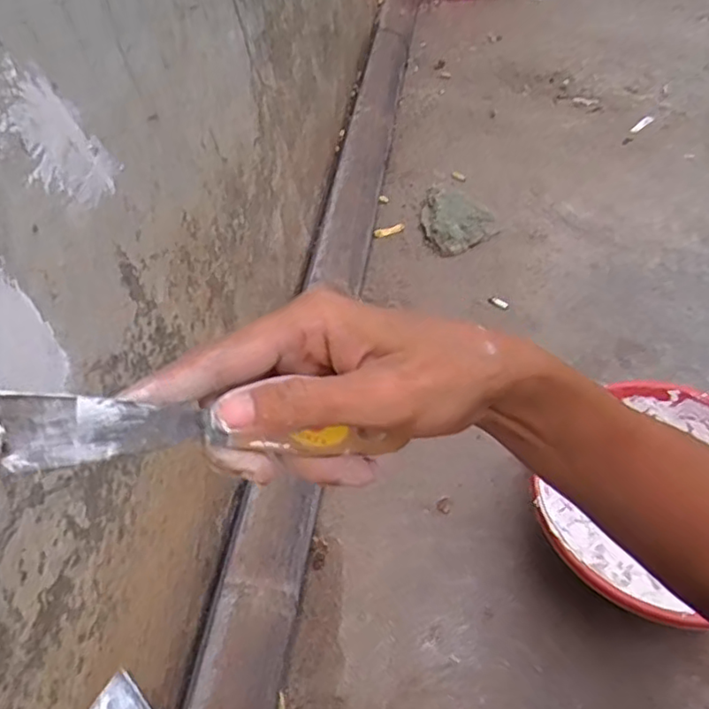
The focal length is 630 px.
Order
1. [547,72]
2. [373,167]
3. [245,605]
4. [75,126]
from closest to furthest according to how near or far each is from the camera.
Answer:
[75,126], [245,605], [373,167], [547,72]

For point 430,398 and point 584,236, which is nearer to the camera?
point 430,398

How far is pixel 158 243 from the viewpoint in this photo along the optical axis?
502mm

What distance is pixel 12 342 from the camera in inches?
13.65

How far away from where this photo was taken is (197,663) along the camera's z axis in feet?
1.950

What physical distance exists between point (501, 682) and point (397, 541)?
0.179 meters

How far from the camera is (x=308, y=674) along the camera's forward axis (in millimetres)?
650

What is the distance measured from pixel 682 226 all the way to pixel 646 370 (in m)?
0.289

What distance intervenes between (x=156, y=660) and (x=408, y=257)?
689 millimetres

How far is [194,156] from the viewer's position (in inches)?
22.04

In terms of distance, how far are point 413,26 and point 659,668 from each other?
4.471 ft

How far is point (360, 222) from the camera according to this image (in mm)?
1013

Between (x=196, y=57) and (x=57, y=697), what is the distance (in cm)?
50.5

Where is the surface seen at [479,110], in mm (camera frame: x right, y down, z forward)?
(257, -502, 1293)

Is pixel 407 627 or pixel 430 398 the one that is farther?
pixel 407 627

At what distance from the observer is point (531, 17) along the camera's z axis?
1442 mm

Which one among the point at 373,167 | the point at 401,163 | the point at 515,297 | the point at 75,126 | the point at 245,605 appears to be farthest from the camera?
the point at 401,163

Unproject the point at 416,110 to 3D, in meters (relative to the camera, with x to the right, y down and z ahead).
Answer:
(0.129, -0.506, 1.303)

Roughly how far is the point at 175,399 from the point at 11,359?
176mm

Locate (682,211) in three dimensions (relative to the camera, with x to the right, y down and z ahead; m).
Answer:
(0.517, -0.225, 0.992)

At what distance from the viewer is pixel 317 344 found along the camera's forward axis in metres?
0.232

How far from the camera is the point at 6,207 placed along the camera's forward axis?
0.338 meters

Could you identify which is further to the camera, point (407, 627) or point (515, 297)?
point (515, 297)
